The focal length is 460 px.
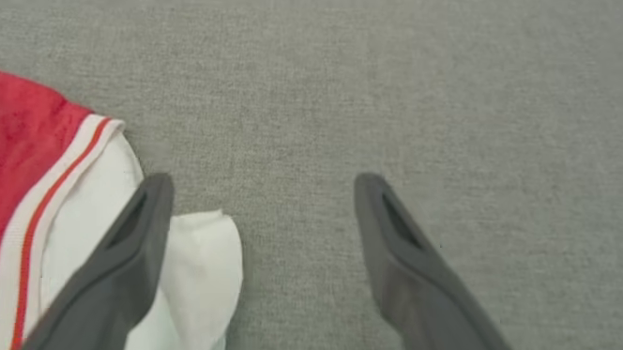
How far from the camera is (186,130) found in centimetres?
19.7

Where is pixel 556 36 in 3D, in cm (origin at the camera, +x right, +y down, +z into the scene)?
(13.8, -7.9, 27.2)

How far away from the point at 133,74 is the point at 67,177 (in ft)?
0.214

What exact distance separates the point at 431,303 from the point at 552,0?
28.1cm

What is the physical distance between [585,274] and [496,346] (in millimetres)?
145

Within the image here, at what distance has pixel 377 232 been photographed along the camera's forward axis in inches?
3.64

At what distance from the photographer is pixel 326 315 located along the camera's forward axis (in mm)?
168

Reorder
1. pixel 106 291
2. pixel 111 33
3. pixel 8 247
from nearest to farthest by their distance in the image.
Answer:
pixel 106 291 < pixel 8 247 < pixel 111 33

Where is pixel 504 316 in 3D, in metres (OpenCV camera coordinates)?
(0.070, 0.052, 0.178)

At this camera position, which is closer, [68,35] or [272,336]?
[272,336]

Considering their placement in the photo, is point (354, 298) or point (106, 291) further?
point (354, 298)

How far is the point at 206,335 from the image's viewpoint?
15.0 centimetres

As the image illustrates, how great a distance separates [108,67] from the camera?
8.31 inches

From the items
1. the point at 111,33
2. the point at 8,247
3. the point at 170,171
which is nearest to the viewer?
the point at 8,247

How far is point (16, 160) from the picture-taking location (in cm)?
17.0

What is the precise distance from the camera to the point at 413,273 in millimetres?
84

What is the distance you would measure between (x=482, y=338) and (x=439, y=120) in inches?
6.32

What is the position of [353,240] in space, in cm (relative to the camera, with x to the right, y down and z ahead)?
(1.6, 2.6, 18.4)

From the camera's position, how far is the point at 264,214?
18.3 cm

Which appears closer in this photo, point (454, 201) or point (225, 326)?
point (225, 326)

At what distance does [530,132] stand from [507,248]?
65 mm

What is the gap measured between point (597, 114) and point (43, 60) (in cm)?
27.6

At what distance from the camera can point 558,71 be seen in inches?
10.01
